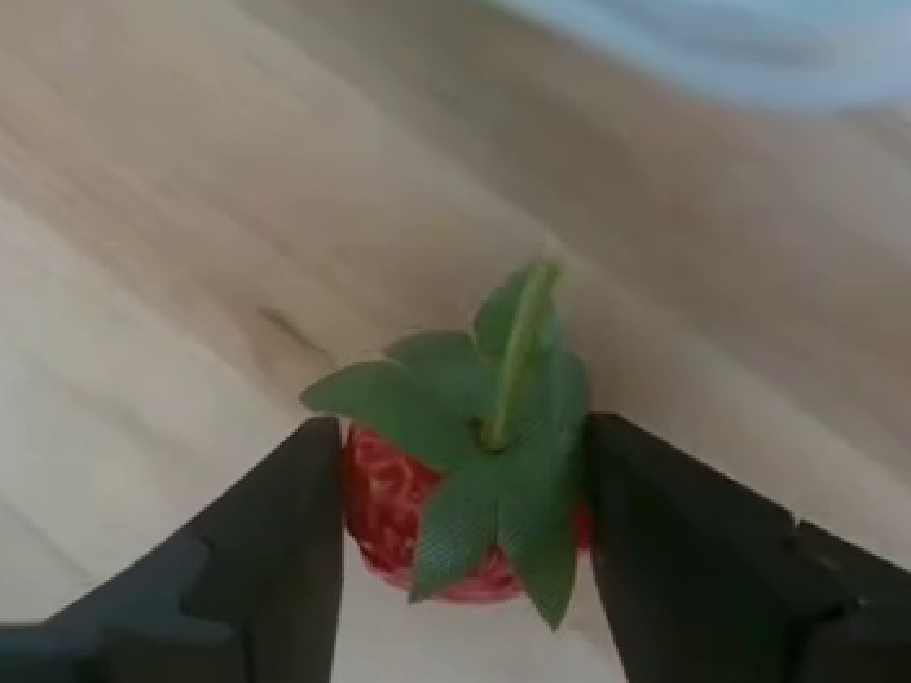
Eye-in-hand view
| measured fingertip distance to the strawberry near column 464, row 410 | 1 cm. |
